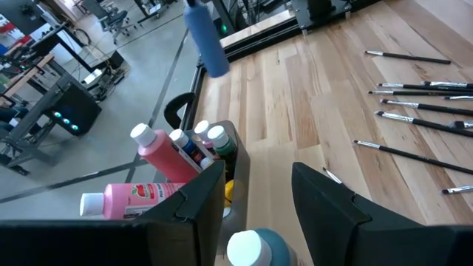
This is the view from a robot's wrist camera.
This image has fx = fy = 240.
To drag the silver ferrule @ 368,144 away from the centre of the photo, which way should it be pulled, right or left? right
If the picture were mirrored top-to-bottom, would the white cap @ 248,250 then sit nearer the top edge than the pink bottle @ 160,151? yes
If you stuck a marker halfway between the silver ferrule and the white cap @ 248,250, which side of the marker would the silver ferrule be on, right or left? right
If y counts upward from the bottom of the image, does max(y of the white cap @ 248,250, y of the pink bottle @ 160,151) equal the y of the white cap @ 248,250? no
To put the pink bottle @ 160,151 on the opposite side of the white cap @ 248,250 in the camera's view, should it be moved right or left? right
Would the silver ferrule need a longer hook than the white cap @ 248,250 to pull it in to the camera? yes
